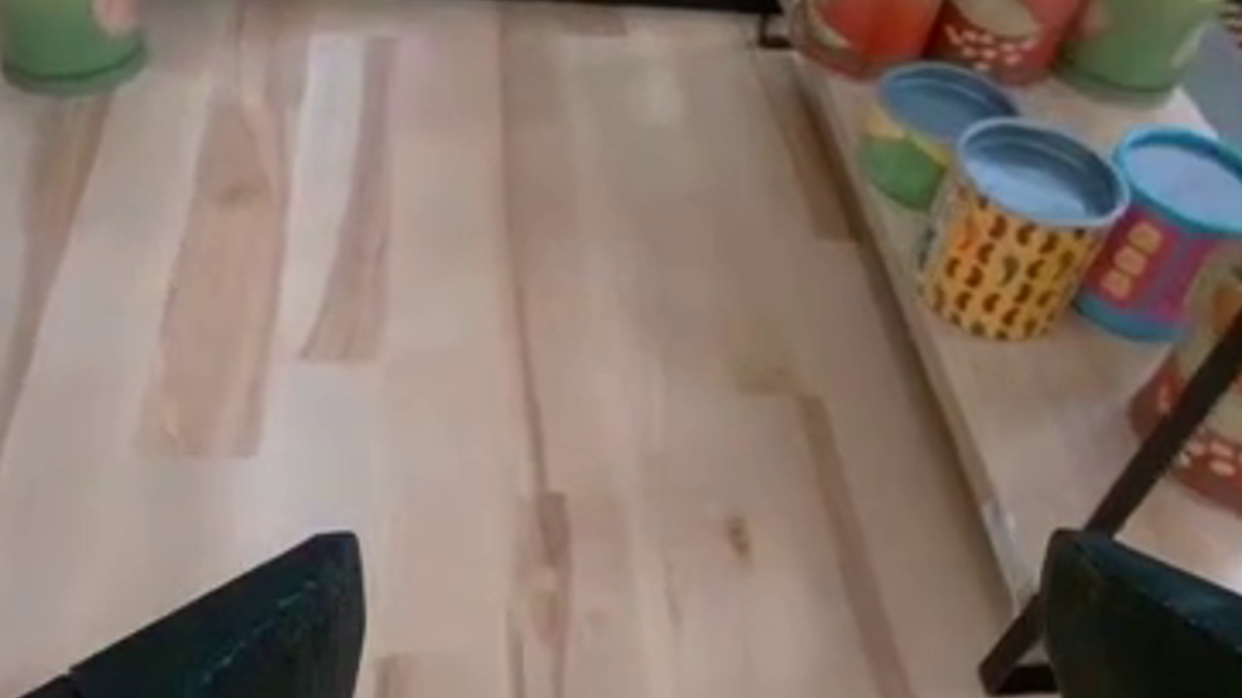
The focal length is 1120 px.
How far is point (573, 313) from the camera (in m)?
0.471
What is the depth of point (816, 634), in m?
0.383
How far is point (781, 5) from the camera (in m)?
0.655
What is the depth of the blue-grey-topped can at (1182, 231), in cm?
45.6
